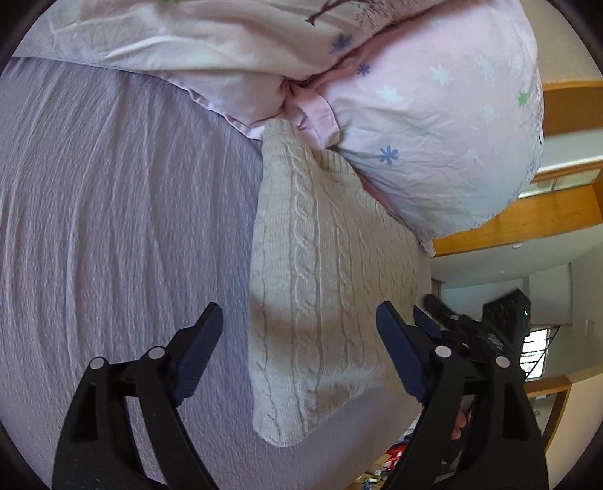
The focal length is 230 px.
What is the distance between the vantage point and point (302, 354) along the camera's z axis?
0.420 ft

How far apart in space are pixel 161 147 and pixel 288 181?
97 mm

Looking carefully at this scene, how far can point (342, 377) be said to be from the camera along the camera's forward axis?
0.141 metres

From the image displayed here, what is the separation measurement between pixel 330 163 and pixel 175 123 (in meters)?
0.149

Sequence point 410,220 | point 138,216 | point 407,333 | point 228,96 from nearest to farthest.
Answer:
point 407,333
point 138,216
point 228,96
point 410,220

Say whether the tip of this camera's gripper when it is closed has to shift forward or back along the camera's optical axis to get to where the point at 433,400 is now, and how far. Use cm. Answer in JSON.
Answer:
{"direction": "back", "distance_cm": 8.2}

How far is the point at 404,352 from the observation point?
0.081 meters

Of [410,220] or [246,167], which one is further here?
[410,220]

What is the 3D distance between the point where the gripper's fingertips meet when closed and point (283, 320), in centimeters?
1.3

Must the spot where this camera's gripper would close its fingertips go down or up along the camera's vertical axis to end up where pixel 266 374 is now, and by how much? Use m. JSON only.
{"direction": "down", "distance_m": 0.038}

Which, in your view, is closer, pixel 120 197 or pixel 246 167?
pixel 120 197

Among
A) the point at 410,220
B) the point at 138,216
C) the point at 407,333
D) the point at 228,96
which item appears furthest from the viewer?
the point at 410,220

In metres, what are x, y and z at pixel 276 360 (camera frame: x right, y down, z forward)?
(-0.016, 0.064, 0.126)

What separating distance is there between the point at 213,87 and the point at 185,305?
16.0cm

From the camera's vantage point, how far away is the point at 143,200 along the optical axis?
0.392 ft

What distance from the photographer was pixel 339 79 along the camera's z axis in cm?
18.2

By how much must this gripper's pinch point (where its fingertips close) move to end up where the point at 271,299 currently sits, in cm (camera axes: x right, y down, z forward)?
(-1.8, -0.6, 0.8)

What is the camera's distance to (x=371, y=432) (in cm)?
26.3

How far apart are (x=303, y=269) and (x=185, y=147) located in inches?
4.75

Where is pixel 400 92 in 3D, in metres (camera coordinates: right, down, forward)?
(0.090, -0.147, 0.166)

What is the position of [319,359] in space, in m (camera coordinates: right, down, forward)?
(0.010, 0.066, 0.131)

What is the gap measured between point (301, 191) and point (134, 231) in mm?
117

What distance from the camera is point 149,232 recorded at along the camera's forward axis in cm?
12.1

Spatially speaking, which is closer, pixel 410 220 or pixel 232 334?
pixel 232 334

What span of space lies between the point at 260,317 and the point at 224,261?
0.161 feet

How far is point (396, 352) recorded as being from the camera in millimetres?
90

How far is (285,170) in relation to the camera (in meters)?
0.168
